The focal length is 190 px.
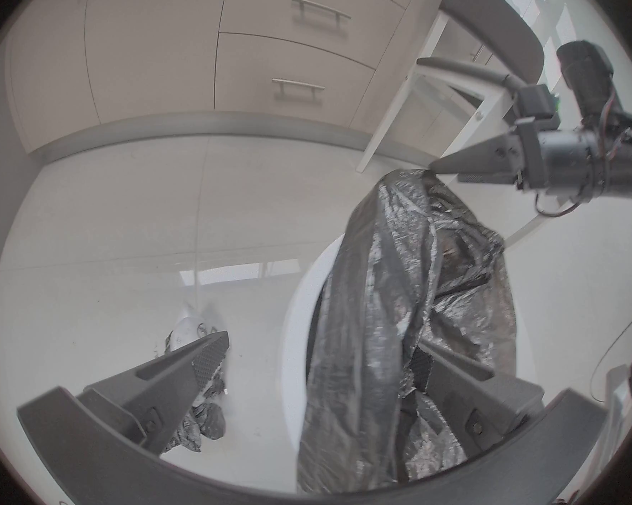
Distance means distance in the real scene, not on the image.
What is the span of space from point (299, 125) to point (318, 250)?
0.46m

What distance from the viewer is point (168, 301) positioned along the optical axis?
0.27m

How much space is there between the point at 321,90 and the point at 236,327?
653mm

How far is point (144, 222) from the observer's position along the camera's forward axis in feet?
1.02

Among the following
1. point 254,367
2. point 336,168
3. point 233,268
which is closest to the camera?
point 254,367

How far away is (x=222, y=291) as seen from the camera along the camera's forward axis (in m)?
0.31

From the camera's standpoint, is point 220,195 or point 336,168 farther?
point 336,168

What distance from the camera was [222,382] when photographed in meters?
0.23

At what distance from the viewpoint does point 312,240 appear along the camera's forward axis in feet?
1.41

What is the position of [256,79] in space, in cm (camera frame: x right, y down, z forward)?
(-15.7, -46.8, 36.6)

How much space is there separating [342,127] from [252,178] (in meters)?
0.39

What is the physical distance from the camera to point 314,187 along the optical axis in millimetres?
525

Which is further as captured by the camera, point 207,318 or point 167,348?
point 207,318

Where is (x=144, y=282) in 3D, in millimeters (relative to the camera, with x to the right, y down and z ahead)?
(-317, 58, 263)

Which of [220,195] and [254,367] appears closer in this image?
[254,367]

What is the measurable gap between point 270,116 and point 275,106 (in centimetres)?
3.9

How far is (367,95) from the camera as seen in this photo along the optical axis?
48.1 cm

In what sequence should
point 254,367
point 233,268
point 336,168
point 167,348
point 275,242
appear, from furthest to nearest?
1. point 336,168
2. point 275,242
3. point 233,268
4. point 254,367
5. point 167,348

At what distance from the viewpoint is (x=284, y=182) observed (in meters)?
0.50

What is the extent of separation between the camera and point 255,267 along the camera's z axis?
1.162ft

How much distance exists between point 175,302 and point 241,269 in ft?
0.45

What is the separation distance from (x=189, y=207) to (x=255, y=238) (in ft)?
0.58

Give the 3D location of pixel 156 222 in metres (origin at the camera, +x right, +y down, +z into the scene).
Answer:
(-0.349, -0.063, 0.321)
